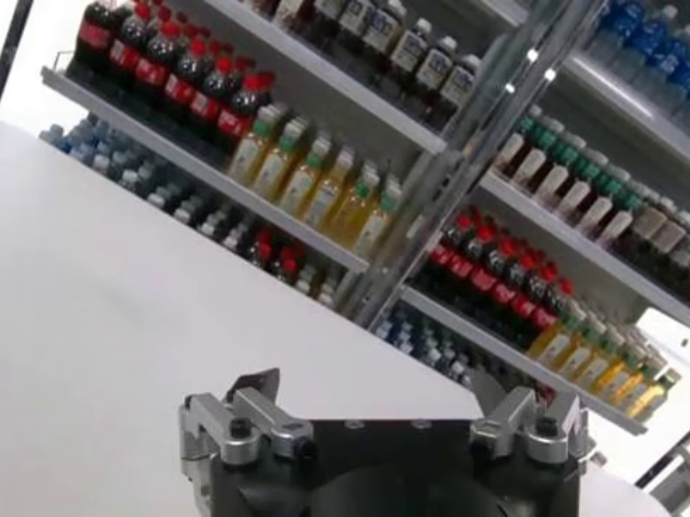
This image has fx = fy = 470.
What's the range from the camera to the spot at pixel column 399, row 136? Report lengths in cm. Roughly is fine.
146 cm
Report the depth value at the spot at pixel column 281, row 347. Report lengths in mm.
518 mm
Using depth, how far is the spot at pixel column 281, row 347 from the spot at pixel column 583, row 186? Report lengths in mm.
1007 mm
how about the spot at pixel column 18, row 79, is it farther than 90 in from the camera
No
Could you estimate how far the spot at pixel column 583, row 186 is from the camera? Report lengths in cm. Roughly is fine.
119 cm
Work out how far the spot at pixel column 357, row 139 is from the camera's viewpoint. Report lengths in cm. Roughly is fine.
146 cm
